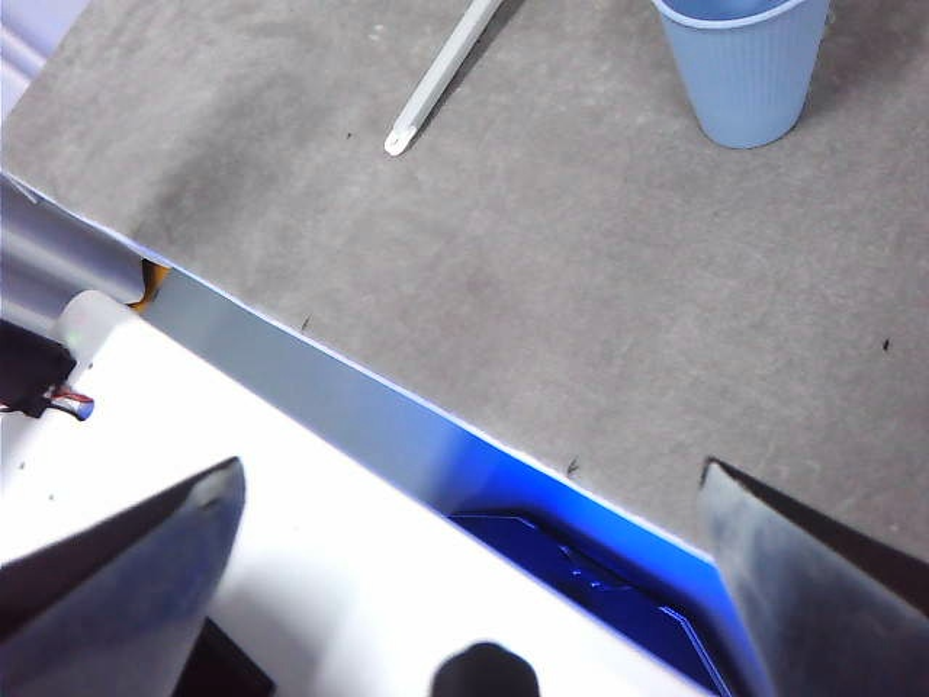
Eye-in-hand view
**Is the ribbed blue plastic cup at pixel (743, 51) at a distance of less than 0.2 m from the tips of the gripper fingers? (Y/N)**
N

